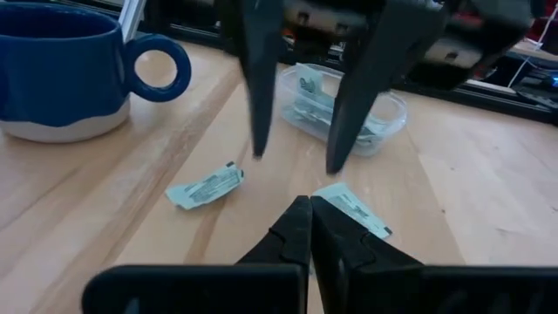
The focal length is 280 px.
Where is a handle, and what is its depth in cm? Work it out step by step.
Pixel: (152, 42)
Opposite edges: (157, 34), (157, 101)
Apparent size = 101 − 34 = 67 px
Physical size ≈ 6.3 cm
Depth = focal length × physical size / apparent size = 280 × 6.3 / 67 = 26.3 cm
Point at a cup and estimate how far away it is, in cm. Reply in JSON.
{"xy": [71, 78], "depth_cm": 20.9}
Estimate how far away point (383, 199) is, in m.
0.253
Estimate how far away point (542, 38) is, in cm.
184.0
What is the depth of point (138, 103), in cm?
30.7
